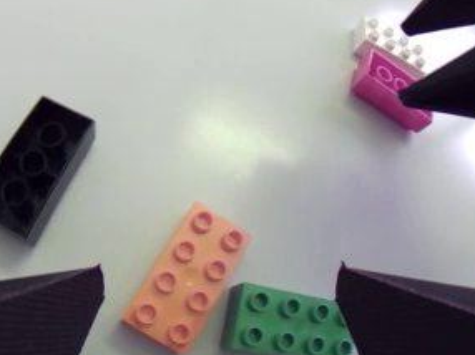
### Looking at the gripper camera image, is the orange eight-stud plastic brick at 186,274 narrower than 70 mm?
Yes

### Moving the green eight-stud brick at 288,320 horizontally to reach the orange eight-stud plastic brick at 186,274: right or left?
left

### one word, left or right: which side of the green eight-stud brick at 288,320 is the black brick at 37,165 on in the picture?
left

